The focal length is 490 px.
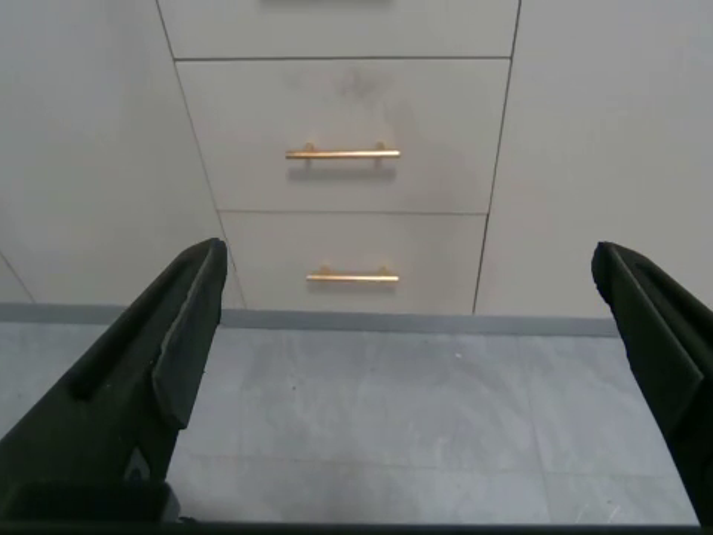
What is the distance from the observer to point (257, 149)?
2.258ft

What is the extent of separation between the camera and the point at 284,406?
2.800 ft

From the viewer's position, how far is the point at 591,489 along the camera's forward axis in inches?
28.52

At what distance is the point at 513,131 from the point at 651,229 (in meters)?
0.303

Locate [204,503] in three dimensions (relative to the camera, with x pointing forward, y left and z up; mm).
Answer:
(754, 233, -361)

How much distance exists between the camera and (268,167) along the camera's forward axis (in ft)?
2.321

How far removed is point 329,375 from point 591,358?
0.481 metres

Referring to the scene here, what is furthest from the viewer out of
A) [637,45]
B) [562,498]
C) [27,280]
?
[27,280]

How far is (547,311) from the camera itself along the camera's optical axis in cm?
90.3

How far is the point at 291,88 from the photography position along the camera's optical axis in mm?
620

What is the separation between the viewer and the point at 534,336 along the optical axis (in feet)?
2.999

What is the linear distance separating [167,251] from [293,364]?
301 mm

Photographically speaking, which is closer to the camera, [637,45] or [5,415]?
[637,45]

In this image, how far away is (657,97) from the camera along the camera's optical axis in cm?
59.3

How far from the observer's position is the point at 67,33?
0.595 metres

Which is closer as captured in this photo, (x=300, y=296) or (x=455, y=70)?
(x=455, y=70)

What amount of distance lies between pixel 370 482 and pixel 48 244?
2.263 feet

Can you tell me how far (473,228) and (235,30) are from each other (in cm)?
43.4

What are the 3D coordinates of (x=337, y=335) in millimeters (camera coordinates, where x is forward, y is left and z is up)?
(951, 36, -131)

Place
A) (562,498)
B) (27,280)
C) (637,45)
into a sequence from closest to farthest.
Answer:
(637,45)
(562,498)
(27,280)

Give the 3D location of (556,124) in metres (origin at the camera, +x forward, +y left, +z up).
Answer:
(0.630, -0.264, 0.190)

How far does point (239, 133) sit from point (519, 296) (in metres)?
0.552
